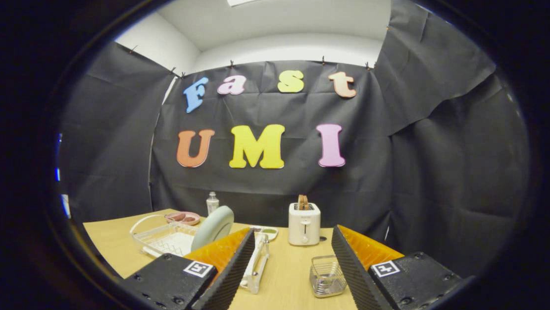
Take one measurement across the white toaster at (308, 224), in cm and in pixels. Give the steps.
Actual size ~ 12.0 cm
Edge pixels: (288, 224), (320, 224)
Size in the image = 320 - 288 = 32 px
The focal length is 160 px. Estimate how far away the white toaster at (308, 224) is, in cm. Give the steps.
Distance from the camera = focal length * actual size / size in the image = 160 * 12.0 / 32 = 60.0 cm
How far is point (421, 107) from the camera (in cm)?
54.5
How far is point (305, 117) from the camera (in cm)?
99.6
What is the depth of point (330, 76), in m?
1.015
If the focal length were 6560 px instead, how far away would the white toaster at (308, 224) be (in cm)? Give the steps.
Distance from the camera = focal length * actual size / size in the image = 6560 * 12.0 / 32 = 2460.0 cm
